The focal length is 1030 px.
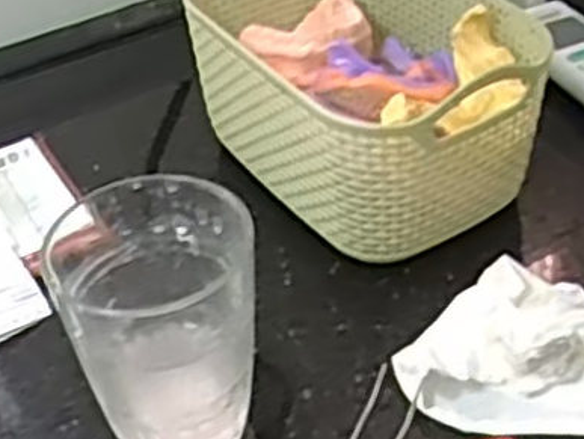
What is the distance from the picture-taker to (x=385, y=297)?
0.44 meters

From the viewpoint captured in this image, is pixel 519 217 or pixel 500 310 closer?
pixel 500 310

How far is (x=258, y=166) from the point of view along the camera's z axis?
1.583ft

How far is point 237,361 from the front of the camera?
0.35 metres

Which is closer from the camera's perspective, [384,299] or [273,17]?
[384,299]

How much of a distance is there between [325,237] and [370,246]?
1.04 inches

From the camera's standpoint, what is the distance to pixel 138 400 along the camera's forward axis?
34.8 centimetres

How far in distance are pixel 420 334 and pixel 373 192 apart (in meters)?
0.06

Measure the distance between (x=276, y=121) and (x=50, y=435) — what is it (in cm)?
15.7

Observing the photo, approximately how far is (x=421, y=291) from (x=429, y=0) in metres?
0.16

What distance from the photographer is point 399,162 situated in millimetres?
402

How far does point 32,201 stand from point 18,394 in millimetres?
106

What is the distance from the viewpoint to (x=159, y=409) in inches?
13.75

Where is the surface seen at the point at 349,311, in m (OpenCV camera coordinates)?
(0.024, 0.038, 0.432)

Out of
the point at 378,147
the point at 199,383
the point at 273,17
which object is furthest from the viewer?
the point at 273,17

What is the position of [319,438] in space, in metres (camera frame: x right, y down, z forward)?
(0.010, 0.080, 0.381)

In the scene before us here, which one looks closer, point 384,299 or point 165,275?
point 165,275

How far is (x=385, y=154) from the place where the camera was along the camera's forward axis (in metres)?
0.40

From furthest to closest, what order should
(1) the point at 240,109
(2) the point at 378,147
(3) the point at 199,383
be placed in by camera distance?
(1) the point at 240,109 > (2) the point at 378,147 > (3) the point at 199,383

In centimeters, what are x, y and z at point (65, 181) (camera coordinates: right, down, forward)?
(-10.8, -1.8, 49.3)

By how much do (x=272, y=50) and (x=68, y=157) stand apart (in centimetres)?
12.0

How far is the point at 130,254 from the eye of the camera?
371 mm

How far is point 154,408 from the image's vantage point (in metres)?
0.35
